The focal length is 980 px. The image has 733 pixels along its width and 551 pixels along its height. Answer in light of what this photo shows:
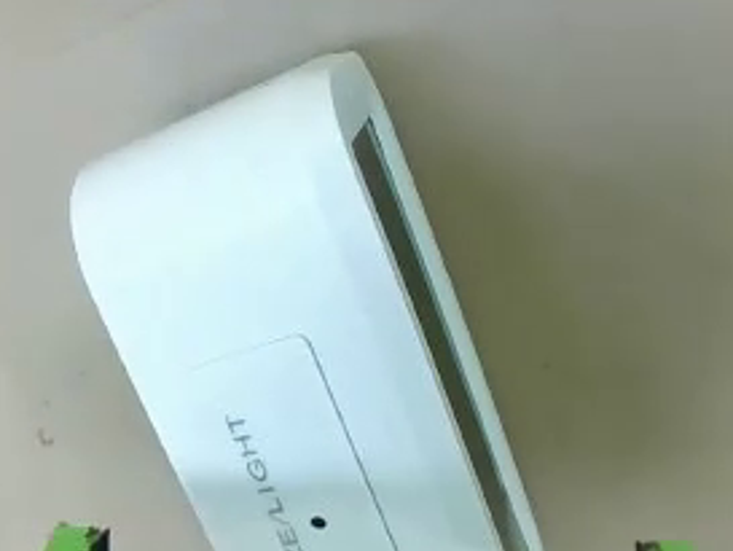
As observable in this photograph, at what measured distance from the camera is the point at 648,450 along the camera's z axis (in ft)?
0.702

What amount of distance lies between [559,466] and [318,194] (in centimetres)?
11.3

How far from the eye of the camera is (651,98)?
192mm

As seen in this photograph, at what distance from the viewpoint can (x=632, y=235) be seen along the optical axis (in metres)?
0.200

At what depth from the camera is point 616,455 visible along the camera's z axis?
216mm

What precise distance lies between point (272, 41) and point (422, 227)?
0.050 m

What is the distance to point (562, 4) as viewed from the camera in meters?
0.189

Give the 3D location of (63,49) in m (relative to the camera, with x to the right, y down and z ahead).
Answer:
(-0.066, -0.050, 0.205)

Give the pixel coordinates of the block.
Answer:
(318, 442)

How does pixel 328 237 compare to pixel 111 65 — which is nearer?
pixel 328 237

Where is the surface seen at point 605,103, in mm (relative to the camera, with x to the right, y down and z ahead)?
(49, -35, 193)

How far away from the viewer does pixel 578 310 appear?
0.207 metres

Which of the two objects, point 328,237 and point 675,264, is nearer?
point 328,237

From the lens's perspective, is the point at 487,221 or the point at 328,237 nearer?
the point at 328,237

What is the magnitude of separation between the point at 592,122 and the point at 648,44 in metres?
0.020

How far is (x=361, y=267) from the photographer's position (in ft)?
0.443

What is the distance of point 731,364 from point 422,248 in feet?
0.249

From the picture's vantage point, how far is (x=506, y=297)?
0.208 meters
